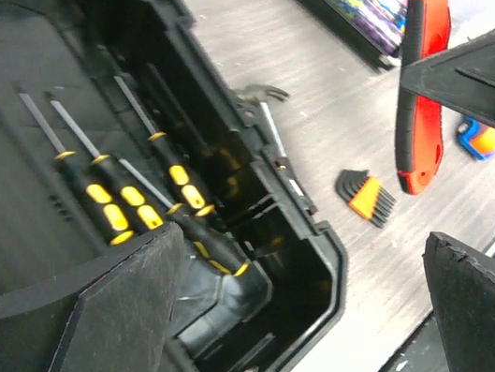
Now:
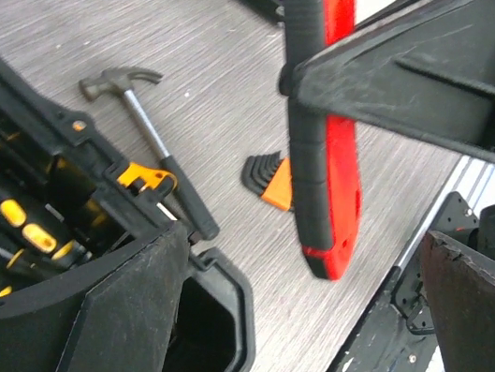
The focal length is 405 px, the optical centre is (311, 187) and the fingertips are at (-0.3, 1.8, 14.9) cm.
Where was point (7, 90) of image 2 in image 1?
[211, 82]
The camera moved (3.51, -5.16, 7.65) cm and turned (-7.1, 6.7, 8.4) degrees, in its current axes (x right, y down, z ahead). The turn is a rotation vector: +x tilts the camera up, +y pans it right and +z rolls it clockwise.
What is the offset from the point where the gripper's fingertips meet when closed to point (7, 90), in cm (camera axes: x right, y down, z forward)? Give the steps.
Same point in image 1: (211, 82)
Lens distortion: small
Corrected for the turn = (211, 82) rotated by (7.1, -6.7, -8.4) degrees = (134, 42)
Parallax in x = 134 − 7 = 127 px
Pixels from centre = 134 − 311 = -177 px
Depth = (focal length × move right − pixels from centre × move ahead) ÷ parallax = (405 × 3.51 − (-177) × 7.65) ÷ 127 = (1421.55 − (-1354.05)) ÷ 127 = 2775.6 ÷ 127 = 21.9 cm
Right of the camera ≈ -16.7 cm
Down from the camera ≈ -5.3 cm
Offset = (right, down, depth) − fingertips = (-16.7, -5.3, 21.9) − (-0.3, 1.8, 14.9) = (-16.4, -7.1, 7.0) cm
Would the fingertips close on that exact spot? no
